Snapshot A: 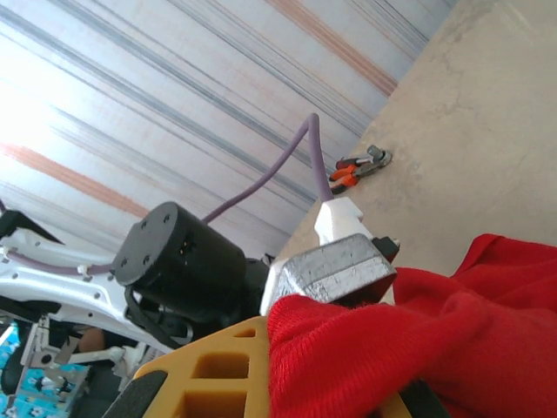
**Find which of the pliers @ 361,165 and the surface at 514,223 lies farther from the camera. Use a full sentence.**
Comparing how far the pliers @ 361,165 and the surface at 514,223 are from the camera, the farther is the pliers @ 361,165.

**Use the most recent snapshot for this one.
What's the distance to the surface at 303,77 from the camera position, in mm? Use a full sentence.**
The depth at the surface at 303,77 is 705 mm.

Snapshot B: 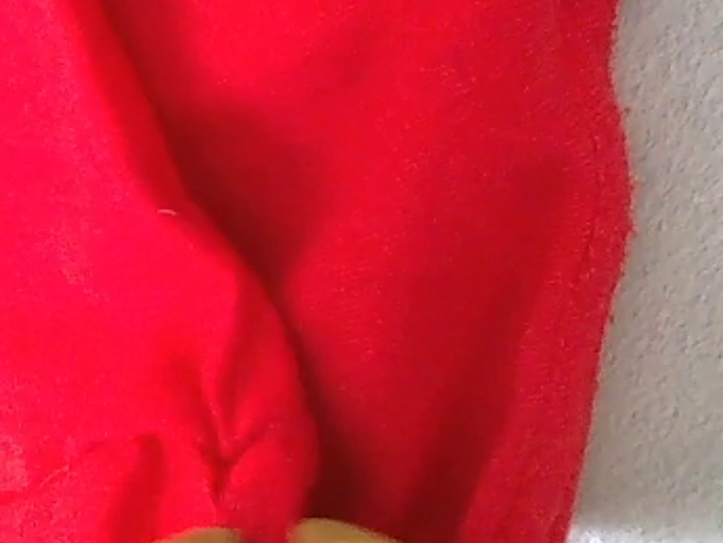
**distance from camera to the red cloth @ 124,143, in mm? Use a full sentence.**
Along the camera's viewing axis, the red cloth @ 124,143 is 100 mm out.

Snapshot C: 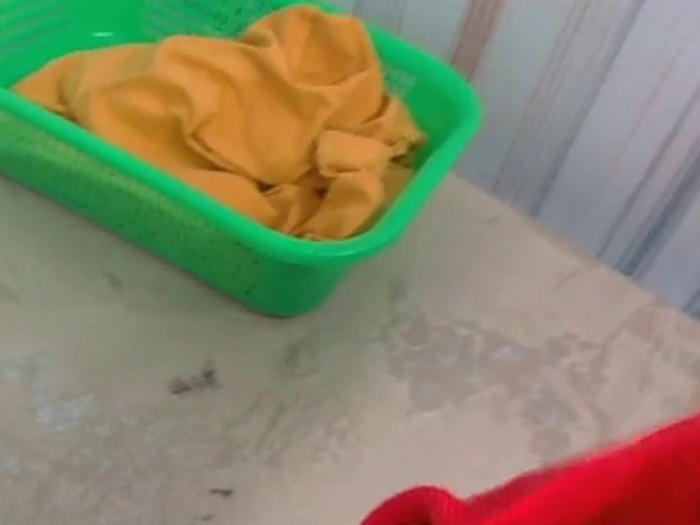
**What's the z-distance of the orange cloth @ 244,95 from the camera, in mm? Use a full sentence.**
The distance from the camera to the orange cloth @ 244,95 is 574 mm.

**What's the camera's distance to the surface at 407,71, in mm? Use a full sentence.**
In this image, the depth of the surface at 407,71 is roughly 615 mm.

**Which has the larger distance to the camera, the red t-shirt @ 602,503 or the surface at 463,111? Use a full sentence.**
Of the pair the red t-shirt @ 602,503 and the surface at 463,111, the one farther out is the surface at 463,111.

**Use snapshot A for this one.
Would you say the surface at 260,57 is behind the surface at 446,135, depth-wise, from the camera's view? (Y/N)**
Y

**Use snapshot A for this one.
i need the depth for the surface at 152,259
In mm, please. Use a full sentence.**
Judging by eye, the surface at 152,259 is 187 mm from the camera.

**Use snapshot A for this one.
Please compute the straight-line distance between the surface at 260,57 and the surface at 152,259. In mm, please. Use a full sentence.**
The 3D distance between the surface at 260,57 and the surface at 152,259 comes to 592 mm.

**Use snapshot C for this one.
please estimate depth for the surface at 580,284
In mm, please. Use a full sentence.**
The surface at 580,284 lies at roughly 618 mm from the camera.

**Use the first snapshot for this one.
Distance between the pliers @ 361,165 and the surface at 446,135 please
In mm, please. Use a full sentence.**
A string stretched from the pliers @ 361,165 to the surface at 446,135 would measure 163 mm.

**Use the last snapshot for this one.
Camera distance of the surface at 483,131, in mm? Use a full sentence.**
The range from the camera to the surface at 483,131 is 732 mm.

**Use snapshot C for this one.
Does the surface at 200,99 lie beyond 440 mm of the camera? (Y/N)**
Y

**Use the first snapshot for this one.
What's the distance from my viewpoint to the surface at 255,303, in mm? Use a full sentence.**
The surface at 255,303 appears at a camera distance of 223 mm.

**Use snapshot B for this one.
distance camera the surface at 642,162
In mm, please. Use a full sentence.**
The distance between the lens and the surface at 642,162 is 93 mm.

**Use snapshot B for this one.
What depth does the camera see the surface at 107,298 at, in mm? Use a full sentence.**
The distance between the lens and the surface at 107,298 is 108 mm.

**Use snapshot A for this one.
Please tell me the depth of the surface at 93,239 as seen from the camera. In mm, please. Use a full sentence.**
The surface at 93,239 sits 781 mm from the camera.

